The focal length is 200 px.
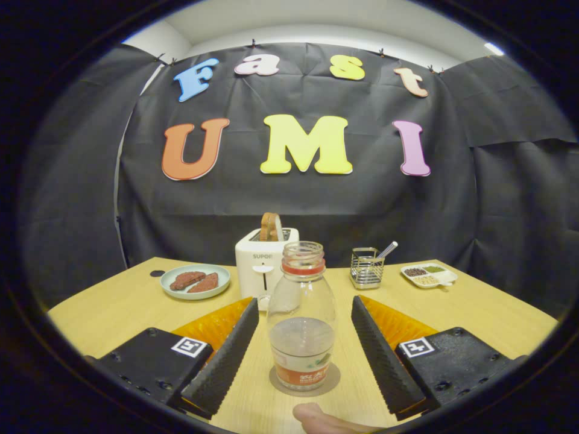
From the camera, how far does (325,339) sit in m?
0.120

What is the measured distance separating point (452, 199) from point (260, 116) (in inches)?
36.93

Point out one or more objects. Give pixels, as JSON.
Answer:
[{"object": "tabletop", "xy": [112, 308]}, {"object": "round coaster", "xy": [329, 380]}]

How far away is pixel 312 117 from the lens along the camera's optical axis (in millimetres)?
704

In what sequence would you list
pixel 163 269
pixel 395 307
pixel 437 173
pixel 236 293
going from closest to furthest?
pixel 395 307 → pixel 236 293 → pixel 163 269 → pixel 437 173

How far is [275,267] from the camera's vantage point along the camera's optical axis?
335 mm

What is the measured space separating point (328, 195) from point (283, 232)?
0.268 m

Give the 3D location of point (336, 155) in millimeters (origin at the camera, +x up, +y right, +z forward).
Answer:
(262, 169, 688)

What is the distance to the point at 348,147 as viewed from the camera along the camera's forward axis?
0.689 m

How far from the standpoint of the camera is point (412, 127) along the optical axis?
672mm

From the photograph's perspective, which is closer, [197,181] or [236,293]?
[236,293]

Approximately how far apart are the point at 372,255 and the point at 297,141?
0.528 metres

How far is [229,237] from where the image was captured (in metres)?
0.692

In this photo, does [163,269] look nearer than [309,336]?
No

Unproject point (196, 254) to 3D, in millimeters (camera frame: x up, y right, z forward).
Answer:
(-164, -365, 703)

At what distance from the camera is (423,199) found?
26.71 inches

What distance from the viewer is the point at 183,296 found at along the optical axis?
365mm

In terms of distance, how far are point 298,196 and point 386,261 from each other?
0.447 metres
